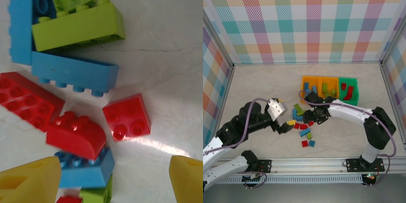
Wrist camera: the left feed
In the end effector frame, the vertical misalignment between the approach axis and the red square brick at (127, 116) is 0.3 cm up.
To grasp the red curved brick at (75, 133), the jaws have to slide left.
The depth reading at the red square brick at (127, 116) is 13.3 cm.
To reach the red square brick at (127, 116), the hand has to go right.
